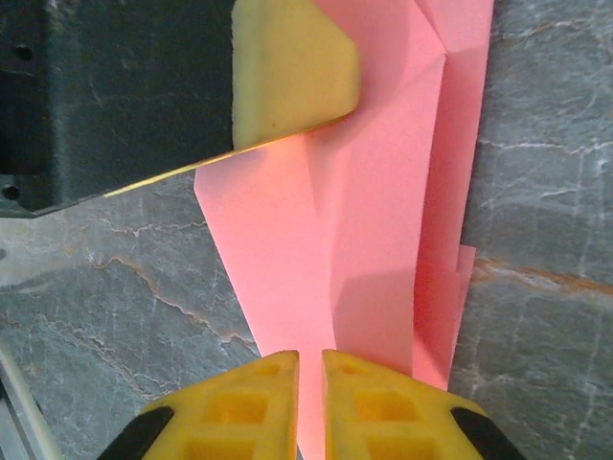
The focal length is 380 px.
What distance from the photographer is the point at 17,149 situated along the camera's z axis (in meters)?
0.07

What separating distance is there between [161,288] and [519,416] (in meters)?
0.13

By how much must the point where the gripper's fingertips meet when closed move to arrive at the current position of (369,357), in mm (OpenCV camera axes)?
(14, -4, -3)

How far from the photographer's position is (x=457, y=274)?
0.09m

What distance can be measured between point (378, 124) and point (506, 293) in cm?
4.9

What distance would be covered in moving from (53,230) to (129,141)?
184 mm

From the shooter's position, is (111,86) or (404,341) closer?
(111,86)

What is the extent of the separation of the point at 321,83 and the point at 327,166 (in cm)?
2.2

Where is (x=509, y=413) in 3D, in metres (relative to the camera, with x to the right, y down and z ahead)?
(0.044, 0.041, 0.082)

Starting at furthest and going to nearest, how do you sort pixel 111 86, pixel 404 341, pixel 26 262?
1. pixel 26 262
2. pixel 404 341
3. pixel 111 86

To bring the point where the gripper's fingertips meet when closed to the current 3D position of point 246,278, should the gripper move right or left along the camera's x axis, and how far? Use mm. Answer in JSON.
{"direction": "left", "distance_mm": 21}

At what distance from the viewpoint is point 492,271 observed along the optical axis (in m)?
0.09

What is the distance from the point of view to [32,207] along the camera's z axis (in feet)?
0.23

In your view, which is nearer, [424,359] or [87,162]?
[87,162]

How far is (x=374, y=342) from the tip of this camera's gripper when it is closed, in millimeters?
17

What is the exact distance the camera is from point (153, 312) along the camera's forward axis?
0.504 feet

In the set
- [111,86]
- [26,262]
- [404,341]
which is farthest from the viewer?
[26,262]

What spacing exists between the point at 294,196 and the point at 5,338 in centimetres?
24.5

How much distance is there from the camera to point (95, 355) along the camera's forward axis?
177mm

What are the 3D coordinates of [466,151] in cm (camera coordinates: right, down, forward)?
(3.7, -1.8, 8.9)

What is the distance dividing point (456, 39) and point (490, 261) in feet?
0.18

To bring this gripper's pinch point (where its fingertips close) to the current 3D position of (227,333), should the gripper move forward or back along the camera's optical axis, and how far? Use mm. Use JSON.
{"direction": "forward", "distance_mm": 37}

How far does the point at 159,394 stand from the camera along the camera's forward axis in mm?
148

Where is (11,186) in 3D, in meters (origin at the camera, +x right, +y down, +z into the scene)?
(-0.056, -0.008, 0.069)

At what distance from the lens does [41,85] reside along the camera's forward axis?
6.5 cm

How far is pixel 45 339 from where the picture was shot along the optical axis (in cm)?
20.6
